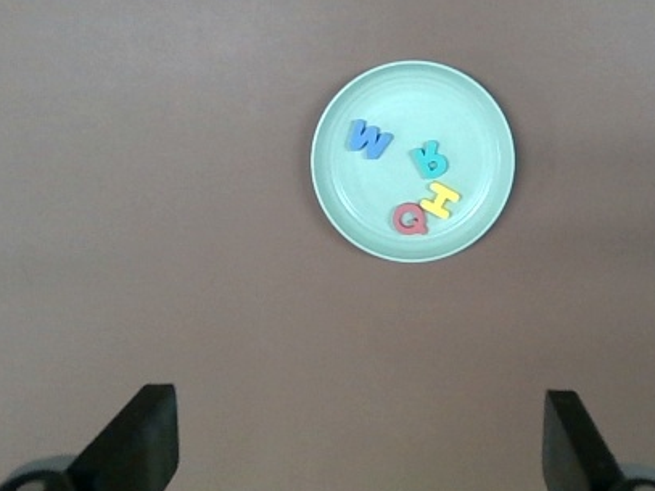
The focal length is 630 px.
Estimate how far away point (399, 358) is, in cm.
67.5
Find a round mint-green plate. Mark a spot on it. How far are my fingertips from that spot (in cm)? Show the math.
Where the fingertips would meet: pixel (361, 421), depth ≈ 16.4 cm
Round mint-green plate: pixel (422, 102), depth ≈ 62.2 cm
Ahead = object depth - fingertip depth = 62.2 - 16.4 = 45.8 cm
Right of the fingertips ≈ 3.2 cm
Down from the fingertips ≈ -14.5 cm
Straight-line distance = sqrt(ahead^2 + right^2 + down^2) = sqrt(45.8^2 + 3.2^2 + (-14.5)^2) = 48.1 cm
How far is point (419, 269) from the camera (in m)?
0.657
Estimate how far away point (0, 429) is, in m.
0.696
